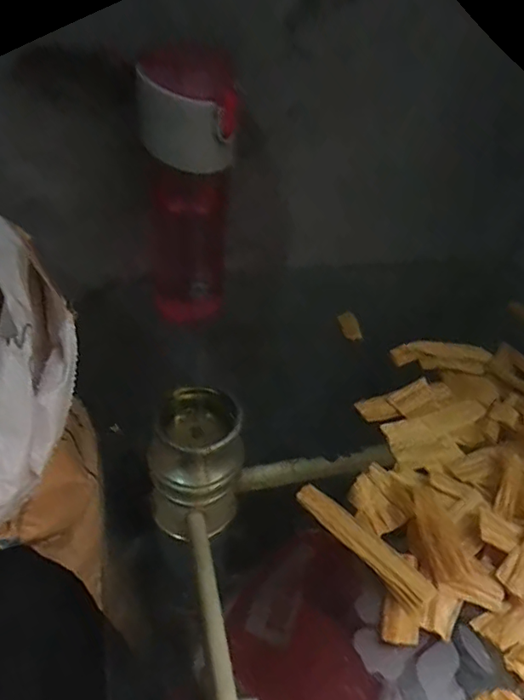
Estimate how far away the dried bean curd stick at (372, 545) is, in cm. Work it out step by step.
Edges: (307, 485), (428, 606)
Real size ≈ 11.0 cm
Size in pixels = √((428 − 307)² + (606 − 485)²) = 171 px
Focal length ≈ 520 px
Distance from the camera = focal length × real size / size in pixels = 520 × 11.0 / 171 = 33.5 cm
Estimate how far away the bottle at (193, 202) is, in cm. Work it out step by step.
Edges: (181, 46), (208, 318)
Real size ≈ 23.6 cm
Size in pixels = √((208 − 181)² + (318 − 46)²) = 273 px
Distance from the camera = focal length × real size / size in pixels = 520 × 23.6 / 273 = 45.0 cm
